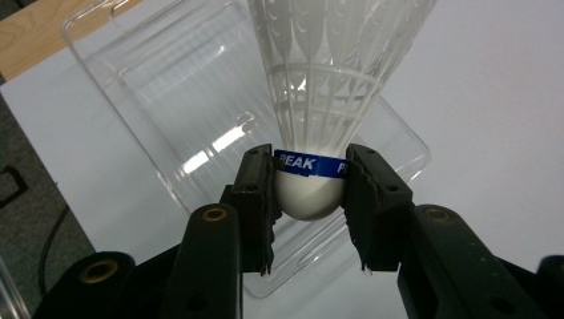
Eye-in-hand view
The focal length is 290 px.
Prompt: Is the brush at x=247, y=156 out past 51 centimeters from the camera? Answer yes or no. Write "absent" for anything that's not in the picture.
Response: absent

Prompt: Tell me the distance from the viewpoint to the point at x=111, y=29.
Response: 30.5 centimeters.

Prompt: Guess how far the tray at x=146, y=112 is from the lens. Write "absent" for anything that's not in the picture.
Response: 28.5 centimeters.

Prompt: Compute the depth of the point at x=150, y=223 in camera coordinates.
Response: 26.3 centimeters.

